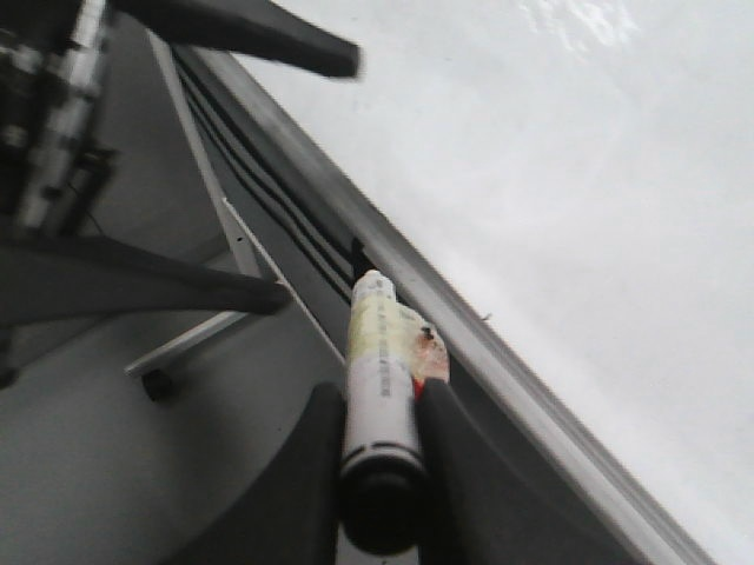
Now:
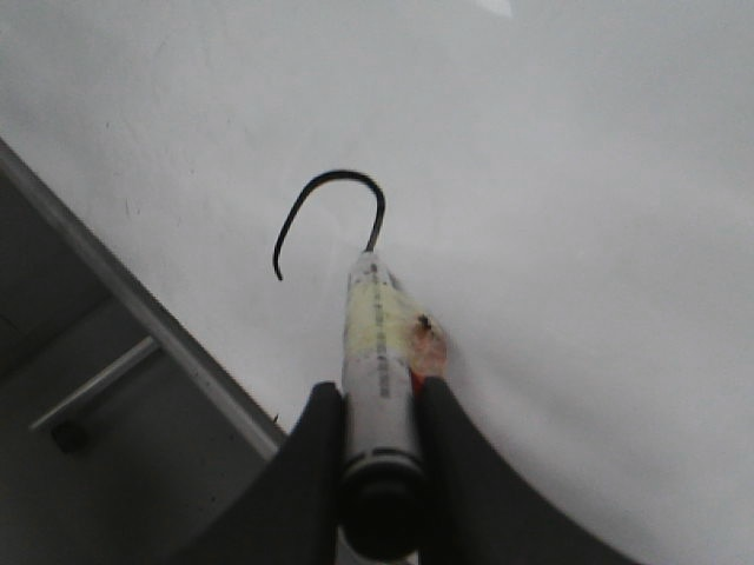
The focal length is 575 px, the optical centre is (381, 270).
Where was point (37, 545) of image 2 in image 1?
[112, 482]
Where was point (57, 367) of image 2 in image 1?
[155, 319]
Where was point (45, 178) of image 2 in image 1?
[261, 81]
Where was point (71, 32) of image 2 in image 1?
out of view
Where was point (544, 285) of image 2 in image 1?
out of view
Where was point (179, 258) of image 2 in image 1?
[408, 151]
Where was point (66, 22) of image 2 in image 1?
out of view
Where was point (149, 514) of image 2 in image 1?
[221, 472]
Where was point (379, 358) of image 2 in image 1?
moved
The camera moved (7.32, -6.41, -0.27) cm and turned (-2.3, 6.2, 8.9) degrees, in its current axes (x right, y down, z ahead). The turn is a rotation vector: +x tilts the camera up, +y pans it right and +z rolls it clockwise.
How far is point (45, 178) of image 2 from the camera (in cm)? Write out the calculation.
Match in image 1: (261, 81)
Lens distortion: small
With the camera's turn undone = (261, 81) rotated by (2.3, -6.2, -8.9) degrees = (161, 75)
Parallax in x = 161 - 45 = 116 px
Pixels from centre = 161 - 381 = -220 px
Depth = (focal length * move right - pixels from centre * move ahead) / parallax = (575 * 7.32 - (-220) * (-0.27)) / 116 = (4209 - 59.4) / 116 = 4149.6 / 116 = 35.8 cm
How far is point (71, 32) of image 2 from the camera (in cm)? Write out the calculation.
Match in image 1: out of view, so can't triangulate
Depth by eye ~ 31.5 cm
